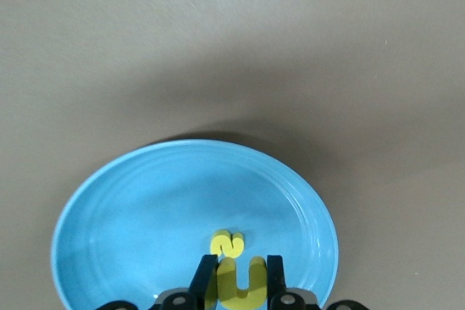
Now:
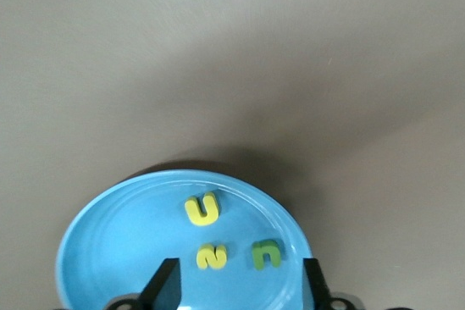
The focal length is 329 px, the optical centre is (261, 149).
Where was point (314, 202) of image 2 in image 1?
[344, 191]
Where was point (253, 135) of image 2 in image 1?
[289, 110]
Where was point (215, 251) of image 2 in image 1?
[232, 239]
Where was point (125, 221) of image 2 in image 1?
[135, 196]
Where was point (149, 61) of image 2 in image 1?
[184, 13]
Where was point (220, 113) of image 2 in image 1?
[256, 81]
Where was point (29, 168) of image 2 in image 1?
[29, 127]
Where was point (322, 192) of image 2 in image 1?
[353, 181]
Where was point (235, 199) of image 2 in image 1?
[262, 180]
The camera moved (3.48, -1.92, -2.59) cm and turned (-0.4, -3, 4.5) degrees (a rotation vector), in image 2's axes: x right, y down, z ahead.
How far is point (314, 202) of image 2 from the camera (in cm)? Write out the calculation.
Same point in image 1: (344, 191)
Lens distortion: small
Without the rotation = (344, 191) rotated by (0.4, 3, -4.5) degrees = (366, 182)
Disparity in x = 366 - 314 = 52 px
Pixels from centre = 366 - 261 = 105 px
Depth = (focal length * move right - pixels from centre * move ahead) / disparity = (329 * 3.48 - 105 * (-2.59)) / 52 = (1144.92 - (-271.95)) / 52 = 1416.87 / 52 = 27.2 cm
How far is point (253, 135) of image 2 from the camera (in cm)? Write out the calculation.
Same point in image 1: (289, 110)
Lens distortion: small
Without the rotation = (289, 110) rotated by (0.4, 3, -4.5) degrees = (303, 105)
Disparity in x = 303 - 253 = 50 px
Pixels from centre = 303 - 261 = 42 px
Depth = (focal length * move right - pixels from centre * move ahead) / disparity = (329 * 3.48 - 42 * (-2.59)) / 50 = (1144.92 - (-108.78)) / 50 = 1253.7 / 50 = 25.1 cm
